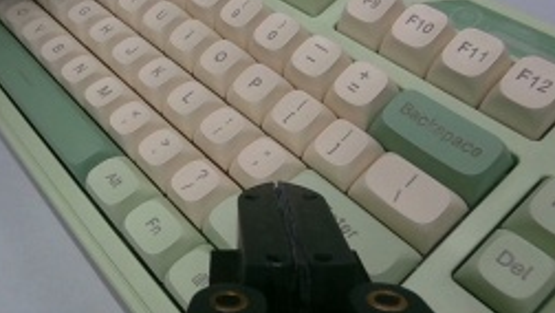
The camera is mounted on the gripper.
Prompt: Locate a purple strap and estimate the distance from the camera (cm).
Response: not found

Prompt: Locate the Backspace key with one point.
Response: [441, 144]

